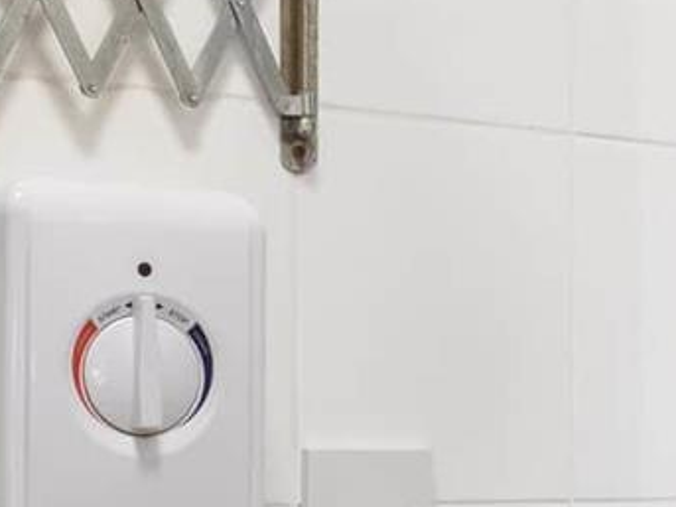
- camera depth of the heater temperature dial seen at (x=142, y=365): 1.68 m
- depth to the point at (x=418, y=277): 1.89 m
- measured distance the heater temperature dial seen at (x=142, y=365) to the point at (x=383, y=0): 0.34 m
